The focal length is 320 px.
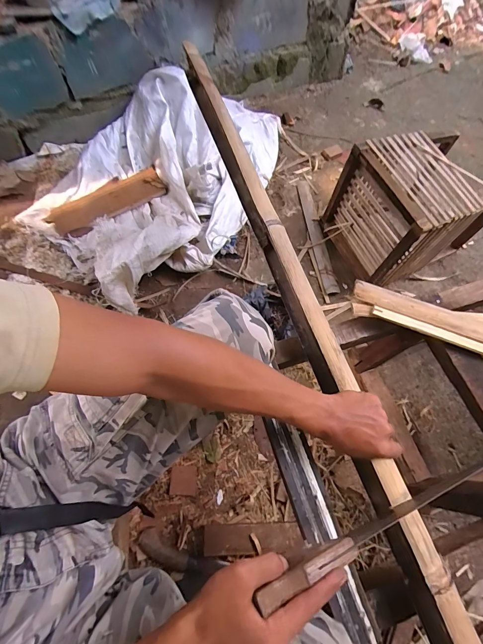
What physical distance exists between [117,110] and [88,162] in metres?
0.212

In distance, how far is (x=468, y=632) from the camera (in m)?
0.361

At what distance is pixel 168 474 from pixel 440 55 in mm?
2221

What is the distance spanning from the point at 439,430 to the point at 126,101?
1.463m

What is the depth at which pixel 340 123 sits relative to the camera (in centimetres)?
137.7

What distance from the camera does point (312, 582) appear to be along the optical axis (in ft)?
0.994

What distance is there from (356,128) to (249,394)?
144.1 centimetres

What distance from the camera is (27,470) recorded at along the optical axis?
0.394 m

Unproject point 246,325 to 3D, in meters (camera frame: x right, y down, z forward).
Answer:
(0.006, 0.004, 0.392)

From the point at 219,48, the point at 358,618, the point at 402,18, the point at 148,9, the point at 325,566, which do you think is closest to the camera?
the point at 325,566

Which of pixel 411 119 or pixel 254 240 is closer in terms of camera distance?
pixel 254 240

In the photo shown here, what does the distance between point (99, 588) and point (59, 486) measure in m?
0.136

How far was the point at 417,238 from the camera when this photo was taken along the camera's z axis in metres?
0.787

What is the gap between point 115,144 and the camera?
114.2 cm

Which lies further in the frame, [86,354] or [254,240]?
[254,240]

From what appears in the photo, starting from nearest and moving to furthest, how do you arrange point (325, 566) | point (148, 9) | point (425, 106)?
point (325, 566), point (148, 9), point (425, 106)

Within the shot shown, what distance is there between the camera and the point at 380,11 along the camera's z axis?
1.701 meters

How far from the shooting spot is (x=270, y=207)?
575mm

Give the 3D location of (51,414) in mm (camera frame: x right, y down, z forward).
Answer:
(-246, 120, 413)

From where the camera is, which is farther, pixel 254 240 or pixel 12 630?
pixel 254 240

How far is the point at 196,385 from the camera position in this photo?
0.972 feet

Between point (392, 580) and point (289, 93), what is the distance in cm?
172.1

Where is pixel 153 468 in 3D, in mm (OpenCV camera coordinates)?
(-130, 217, 471)
